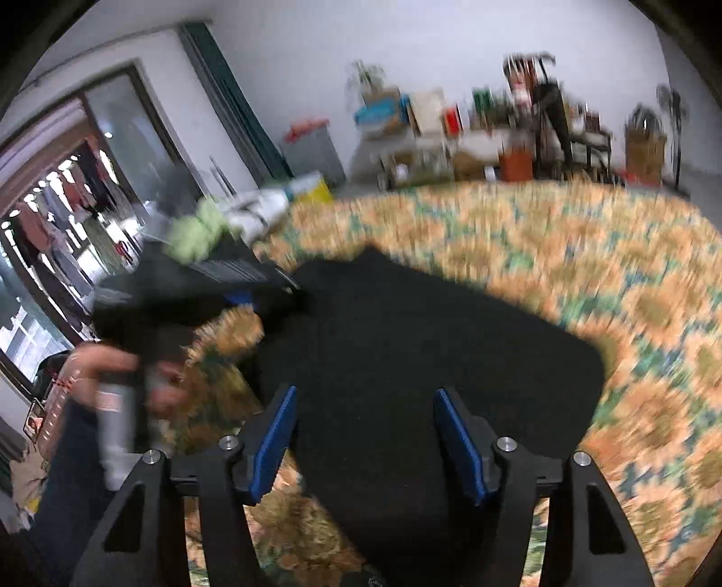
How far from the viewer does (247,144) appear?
1990 millimetres

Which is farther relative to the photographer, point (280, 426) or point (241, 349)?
point (241, 349)

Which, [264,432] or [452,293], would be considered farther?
[452,293]

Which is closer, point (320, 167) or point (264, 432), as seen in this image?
point (264, 432)

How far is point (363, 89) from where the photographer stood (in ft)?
5.503

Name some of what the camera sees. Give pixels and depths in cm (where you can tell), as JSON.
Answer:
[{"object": "sunflower-patterned bedspread", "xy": [587, 244], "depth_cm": 21.3}, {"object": "glass door", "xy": [129, 124]}, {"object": "black garment", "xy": [419, 352], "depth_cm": 18.0}]

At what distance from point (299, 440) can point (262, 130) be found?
2.737m

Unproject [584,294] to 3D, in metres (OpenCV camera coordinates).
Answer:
(0.189, -0.018, 0.182)

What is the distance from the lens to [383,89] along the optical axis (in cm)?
164.1

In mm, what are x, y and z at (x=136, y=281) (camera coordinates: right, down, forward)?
(-107, -16, 98)

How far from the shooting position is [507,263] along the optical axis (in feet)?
0.725

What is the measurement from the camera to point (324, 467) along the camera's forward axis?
0.495ft

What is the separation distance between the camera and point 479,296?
0.198m

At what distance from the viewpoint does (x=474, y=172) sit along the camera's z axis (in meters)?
1.632

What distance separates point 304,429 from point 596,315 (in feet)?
0.781

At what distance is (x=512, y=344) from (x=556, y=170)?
187.1 cm

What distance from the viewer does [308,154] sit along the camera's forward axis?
2.161 metres

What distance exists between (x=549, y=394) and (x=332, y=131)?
2566 mm
